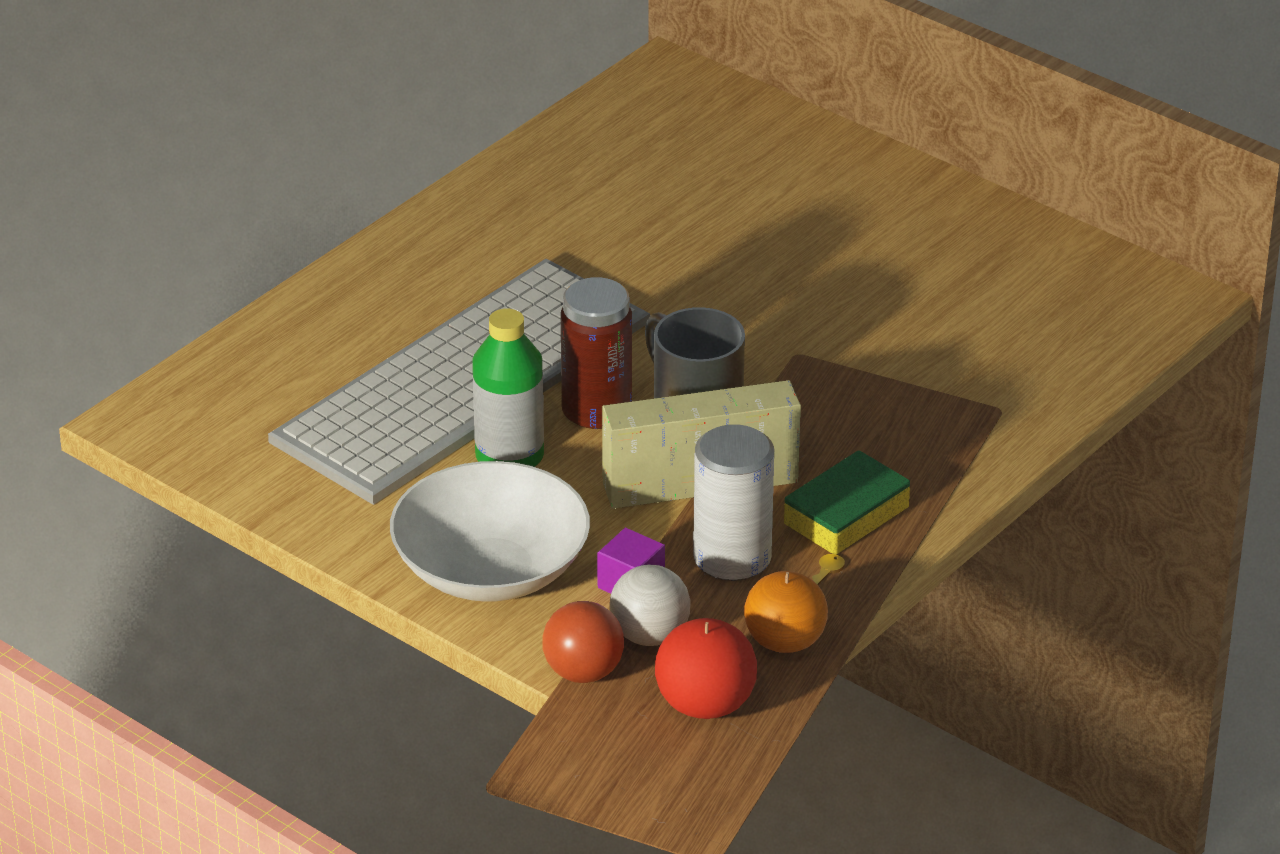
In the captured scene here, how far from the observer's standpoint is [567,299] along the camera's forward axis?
11.143 ft

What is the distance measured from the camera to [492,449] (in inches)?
133.73

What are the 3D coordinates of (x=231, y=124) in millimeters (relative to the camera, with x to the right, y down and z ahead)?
(-538, -399, 5148)

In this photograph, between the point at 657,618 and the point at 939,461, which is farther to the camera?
the point at 939,461

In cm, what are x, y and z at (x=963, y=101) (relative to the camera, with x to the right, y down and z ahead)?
(31.0, -31.2, 373.9)

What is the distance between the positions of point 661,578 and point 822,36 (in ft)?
2.694

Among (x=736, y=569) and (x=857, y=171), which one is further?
(x=857, y=171)

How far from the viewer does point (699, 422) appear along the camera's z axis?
3331mm

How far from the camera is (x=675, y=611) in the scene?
319.0cm

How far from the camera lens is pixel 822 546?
3.324 m

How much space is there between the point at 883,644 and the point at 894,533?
2.893 feet

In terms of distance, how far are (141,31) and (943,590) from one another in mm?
1733

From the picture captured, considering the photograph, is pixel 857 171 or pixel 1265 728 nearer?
pixel 857 171

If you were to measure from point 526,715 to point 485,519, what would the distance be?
0.921 meters

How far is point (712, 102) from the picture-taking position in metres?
3.877

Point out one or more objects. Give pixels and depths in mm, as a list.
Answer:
- bottle (508, 393): 3355 mm
- box (673, 432): 3332 mm

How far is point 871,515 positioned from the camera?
131.11 inches

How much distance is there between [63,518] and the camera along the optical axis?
14.762 feet
